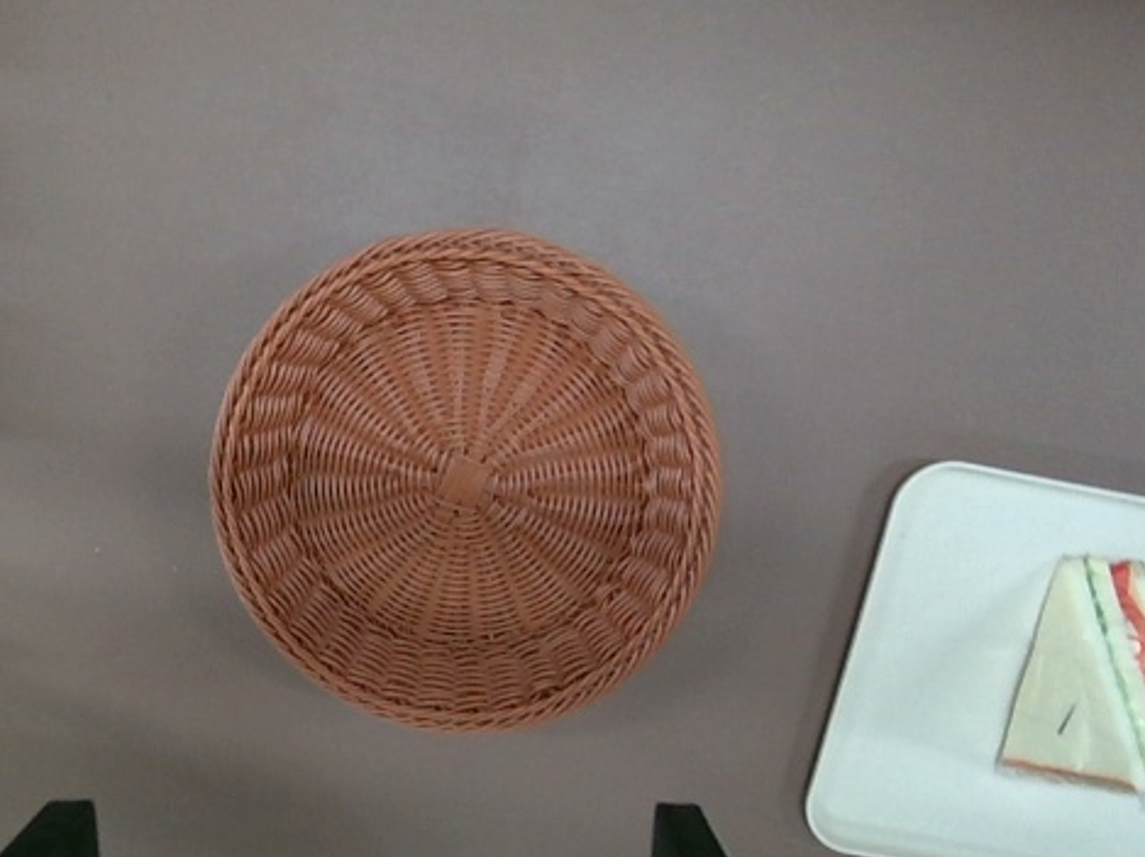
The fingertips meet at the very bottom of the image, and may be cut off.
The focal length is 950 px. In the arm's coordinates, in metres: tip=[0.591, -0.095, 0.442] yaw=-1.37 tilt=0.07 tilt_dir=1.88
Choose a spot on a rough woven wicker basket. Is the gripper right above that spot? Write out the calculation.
Rough woven wicker basket: at (465, 443)
Spot straight below the gripper: (478, 481)
Gap right in the picture ≈ -0.008 m
Gap up in the picture ≈ 0.023 m
Picture right, in the arm's axes = (cos(yaw), sin(yaw)) = (cos(-1.37), sin(-1.37)) = (0.199, -0.980)
Picture up, in the arm's axes = (-sin(yaw), cos(yaw)) = (0.980, 0.199)
Move = gap right * picture right + gap up * picture up = -0.008 * (0.199, -0.980) + 0.023 * (0.980, 0.199) = (0.021, 0.012) m
New position = tip + move = (0.591, -0.095) + (0.021, 0.012) = (0.612, -0.083) m
Distance to move = sqrt(0.021^2 + 0.012^2) = 0.024 m
Lined up (within 0.02 m)? 0.024 >= 0.02, so no
